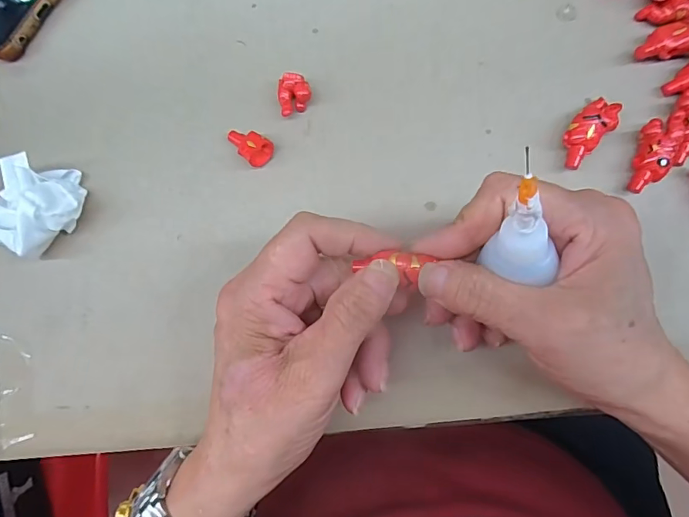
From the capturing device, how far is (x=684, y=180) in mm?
236

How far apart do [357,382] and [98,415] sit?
15.3 cm

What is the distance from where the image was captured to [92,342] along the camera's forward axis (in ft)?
0.810

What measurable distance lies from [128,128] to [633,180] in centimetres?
27.9

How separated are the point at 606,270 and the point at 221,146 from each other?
199 mm

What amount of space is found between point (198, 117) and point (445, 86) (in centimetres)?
14.3

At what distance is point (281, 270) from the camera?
7.06 inches

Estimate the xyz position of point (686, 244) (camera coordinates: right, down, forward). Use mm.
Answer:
(179, -7, 237)

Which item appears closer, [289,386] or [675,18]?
[289,386]

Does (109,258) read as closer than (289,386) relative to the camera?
No

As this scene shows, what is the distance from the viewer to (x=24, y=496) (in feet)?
1.539

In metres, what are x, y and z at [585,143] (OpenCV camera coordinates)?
(0.125, -0.059, 0.231)

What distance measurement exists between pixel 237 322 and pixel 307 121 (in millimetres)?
130

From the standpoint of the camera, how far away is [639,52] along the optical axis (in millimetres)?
237

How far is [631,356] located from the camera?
168 mm

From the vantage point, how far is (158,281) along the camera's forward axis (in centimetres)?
24.9

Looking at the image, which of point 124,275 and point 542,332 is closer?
point 542,332

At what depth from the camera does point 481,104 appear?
0.824 ft

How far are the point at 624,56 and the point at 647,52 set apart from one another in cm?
1.2

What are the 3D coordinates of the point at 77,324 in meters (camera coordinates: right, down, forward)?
(-0.150, 0.037, 0.247)

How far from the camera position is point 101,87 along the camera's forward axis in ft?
0.845
